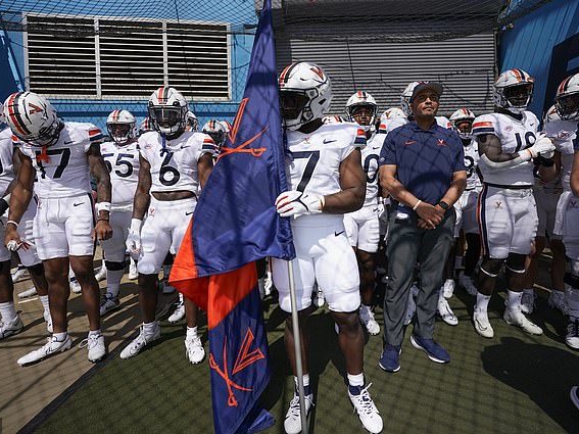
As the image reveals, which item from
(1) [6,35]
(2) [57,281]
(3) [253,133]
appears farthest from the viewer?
(1) [6,35]

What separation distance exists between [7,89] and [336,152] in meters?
9.93

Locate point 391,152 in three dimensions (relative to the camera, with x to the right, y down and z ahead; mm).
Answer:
(928, -585, 2952)

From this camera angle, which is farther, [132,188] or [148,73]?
[148,73]

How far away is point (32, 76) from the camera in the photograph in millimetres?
8205

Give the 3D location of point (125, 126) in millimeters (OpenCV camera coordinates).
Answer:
(-2781, -1536, 5388)

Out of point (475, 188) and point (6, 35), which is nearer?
point (475, 188)

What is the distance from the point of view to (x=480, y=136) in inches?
130

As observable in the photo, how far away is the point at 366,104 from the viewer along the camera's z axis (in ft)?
14.0

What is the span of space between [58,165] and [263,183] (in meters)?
2.42

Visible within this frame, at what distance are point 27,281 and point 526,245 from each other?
25.2 feet

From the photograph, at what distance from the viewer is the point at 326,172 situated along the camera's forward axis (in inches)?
87.4

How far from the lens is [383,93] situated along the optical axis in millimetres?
9396

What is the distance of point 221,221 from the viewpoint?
6.85 ft

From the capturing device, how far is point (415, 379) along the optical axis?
2.86 meters

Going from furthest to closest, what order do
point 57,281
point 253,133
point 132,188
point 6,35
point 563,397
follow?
1. point 6,35
2. point 132,188
3. point 57,281
4. point 563,397
5. point 253,133

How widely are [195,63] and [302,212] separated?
8.48 metres

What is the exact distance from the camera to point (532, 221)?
11.0 feet

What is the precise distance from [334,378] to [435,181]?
195 cm

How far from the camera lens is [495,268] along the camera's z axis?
3469mm

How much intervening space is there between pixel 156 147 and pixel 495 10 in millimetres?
9854

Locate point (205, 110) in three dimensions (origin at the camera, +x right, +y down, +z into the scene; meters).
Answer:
(-2.35, -2.97, 8.96)

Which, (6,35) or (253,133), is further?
(6,35)
